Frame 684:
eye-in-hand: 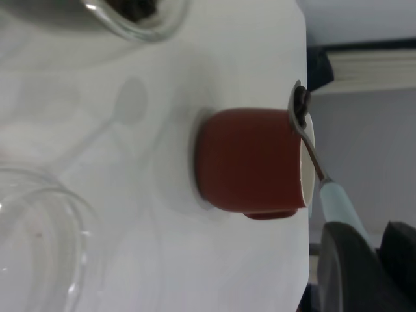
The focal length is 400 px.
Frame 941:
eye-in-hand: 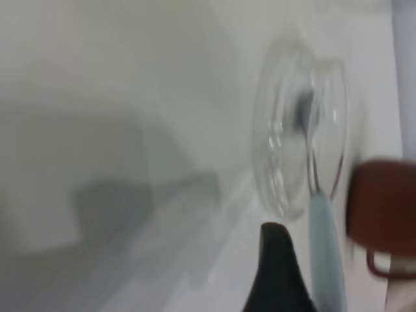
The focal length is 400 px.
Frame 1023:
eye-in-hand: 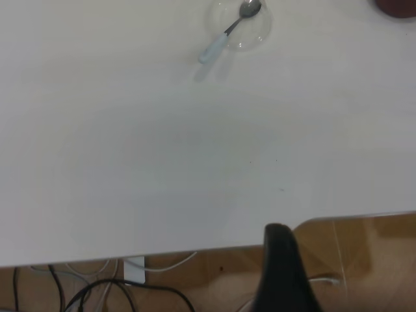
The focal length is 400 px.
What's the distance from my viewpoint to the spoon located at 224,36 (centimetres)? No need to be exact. 52
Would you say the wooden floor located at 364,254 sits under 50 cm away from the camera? no
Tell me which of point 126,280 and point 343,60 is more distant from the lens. point 126,280
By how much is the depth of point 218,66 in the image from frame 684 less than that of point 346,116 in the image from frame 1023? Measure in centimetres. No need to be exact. 10
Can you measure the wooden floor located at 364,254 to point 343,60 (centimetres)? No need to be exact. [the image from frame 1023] 91
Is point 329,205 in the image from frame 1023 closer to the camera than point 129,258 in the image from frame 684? no
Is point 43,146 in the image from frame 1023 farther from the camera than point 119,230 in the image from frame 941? yes
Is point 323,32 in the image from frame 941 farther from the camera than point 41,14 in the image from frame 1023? no
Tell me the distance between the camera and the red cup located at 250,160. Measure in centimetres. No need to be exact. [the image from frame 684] 30
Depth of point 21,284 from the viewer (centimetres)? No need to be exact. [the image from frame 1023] 127
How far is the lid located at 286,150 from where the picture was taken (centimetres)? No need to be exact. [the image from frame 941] 22
